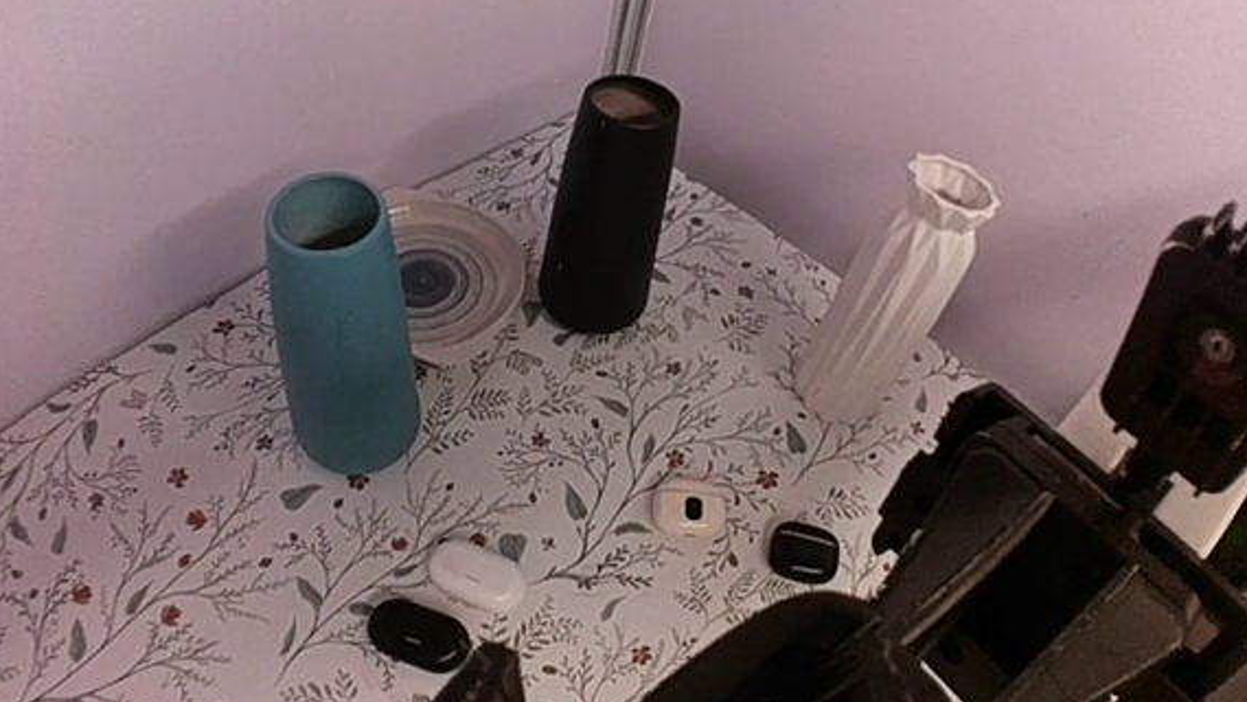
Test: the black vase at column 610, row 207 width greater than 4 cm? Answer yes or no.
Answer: Yes
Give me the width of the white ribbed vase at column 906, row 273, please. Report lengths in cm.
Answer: Approximately 7.9 cm
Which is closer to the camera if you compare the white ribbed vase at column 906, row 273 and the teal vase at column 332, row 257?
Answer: The teal vase
